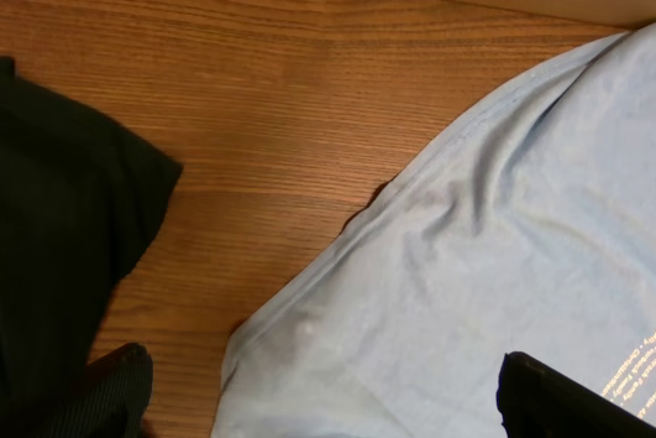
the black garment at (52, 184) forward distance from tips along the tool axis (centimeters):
18.6
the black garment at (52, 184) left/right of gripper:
left
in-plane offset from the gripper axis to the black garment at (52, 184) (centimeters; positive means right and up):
-18.9, -2.4
